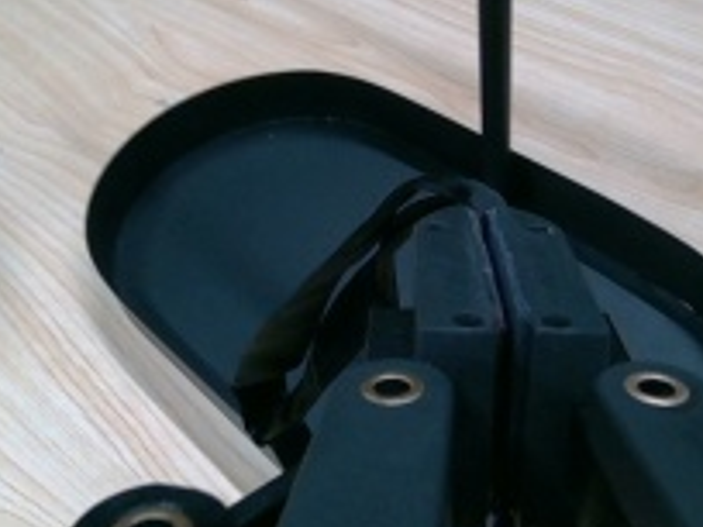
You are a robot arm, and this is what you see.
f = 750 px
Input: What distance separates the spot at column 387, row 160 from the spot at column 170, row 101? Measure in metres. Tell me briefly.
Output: About 0.138 metres.
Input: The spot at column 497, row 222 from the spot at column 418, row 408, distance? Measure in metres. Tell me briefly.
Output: Looks like 0.045 metres.
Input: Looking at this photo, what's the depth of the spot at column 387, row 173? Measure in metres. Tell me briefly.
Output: Somewhere near 0.354 metres.
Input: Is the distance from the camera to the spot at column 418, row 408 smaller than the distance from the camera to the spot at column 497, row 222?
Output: yes
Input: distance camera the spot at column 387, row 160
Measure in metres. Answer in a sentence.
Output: The camera is 0.359 metres from the spot at column 387, row 160.
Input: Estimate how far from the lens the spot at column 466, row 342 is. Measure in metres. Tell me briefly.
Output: 0.078 metres.
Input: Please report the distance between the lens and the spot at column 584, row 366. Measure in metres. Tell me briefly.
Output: Roughly 0.077 metres.
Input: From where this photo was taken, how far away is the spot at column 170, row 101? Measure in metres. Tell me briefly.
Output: Looks like 0.421 metres.
